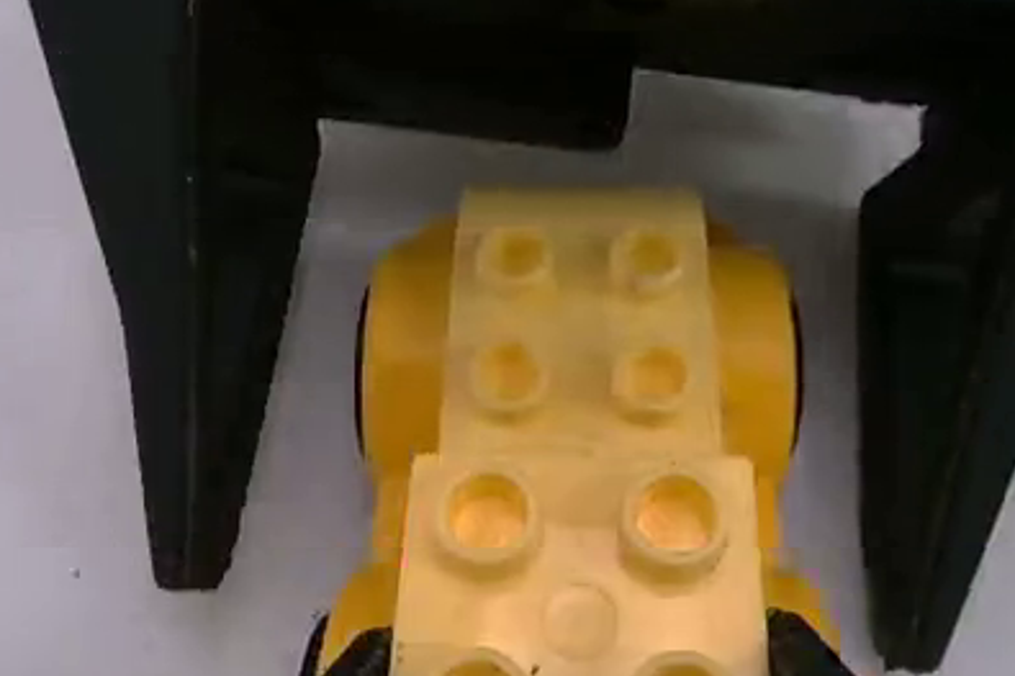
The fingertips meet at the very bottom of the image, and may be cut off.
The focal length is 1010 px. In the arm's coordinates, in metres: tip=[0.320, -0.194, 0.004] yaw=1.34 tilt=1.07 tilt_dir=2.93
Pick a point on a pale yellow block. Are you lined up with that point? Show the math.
Pale yellow block: at (579, 623)
Where the gripper would land if lowered vertically: (579, 674)
Error right in the picture ≈ 0.001 m
Error up in the picture ≈ 0.001 m
Picture right, in the arm's axes = (cos(yaw), sin(yaw)) = (cos(1.34), sin(1.34)) = (0.229, 0.973)
Picture up, in the arm's axes = (-sin(yaw), cos(yaw)) = (-0.973, 0.229)
Move = error right × picture right + error up × picture up = 0.001 × (0.229, 0.973) + 0.001 × (-0.973, 0.229) = (-0.001, 0.001) m
Goal = tip + move = (0.320, -0.194) + (-0.001, 0.001) = (0.319, -0.193) m
Distance to move = √((-0.001)² + 0.001²) = 0.001 m
Lined up (within 0.02 m)? 0.001 < 0.02, so yes
